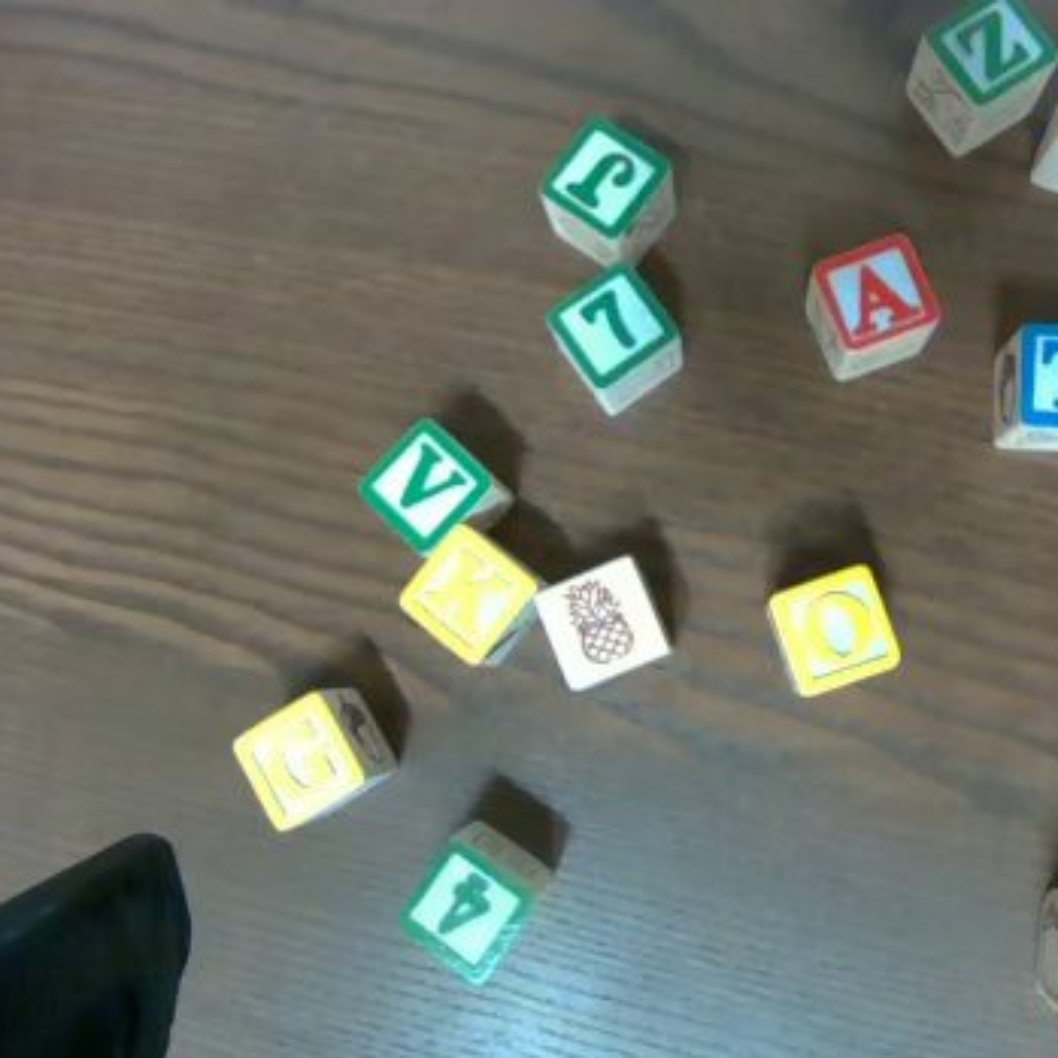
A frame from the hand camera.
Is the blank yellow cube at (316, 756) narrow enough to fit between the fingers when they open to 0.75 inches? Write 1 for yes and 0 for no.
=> 0
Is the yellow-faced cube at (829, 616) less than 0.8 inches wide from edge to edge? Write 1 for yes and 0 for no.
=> 0
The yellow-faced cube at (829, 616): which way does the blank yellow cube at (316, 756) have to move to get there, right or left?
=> right
